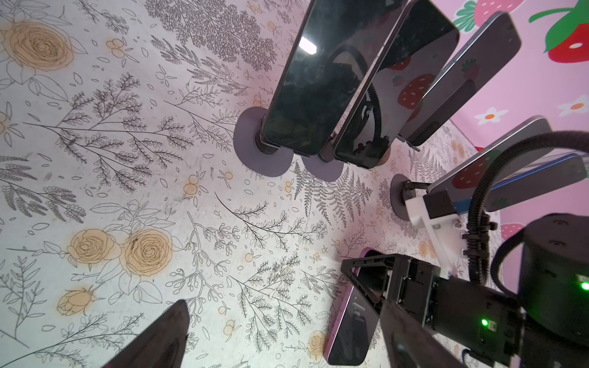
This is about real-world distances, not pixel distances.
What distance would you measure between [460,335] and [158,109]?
0.350 metres

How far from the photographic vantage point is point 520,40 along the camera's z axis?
23.8 cm

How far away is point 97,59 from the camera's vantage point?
7.46 inches

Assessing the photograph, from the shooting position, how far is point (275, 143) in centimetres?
20.0

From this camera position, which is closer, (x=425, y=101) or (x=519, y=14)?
(x=425, y=101)

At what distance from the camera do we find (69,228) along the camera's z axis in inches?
6.53

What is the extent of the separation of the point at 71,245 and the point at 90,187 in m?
0.045

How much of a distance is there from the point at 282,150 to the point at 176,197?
0.137 metres

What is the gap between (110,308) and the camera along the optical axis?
0.172 metres

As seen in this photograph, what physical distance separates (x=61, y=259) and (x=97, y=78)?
0.148 meters

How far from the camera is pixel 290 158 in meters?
0.280

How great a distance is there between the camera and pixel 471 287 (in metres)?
0.196

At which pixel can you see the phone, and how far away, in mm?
(350, 325), 278 mm

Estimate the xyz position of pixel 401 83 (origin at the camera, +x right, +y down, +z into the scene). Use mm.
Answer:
(118, -104, 210)

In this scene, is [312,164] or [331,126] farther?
[312,164]

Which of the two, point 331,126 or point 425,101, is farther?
point 425,101

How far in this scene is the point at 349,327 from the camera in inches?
10.90

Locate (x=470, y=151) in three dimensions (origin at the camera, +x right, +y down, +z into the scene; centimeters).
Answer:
(53.3, -11.3, 59.6)
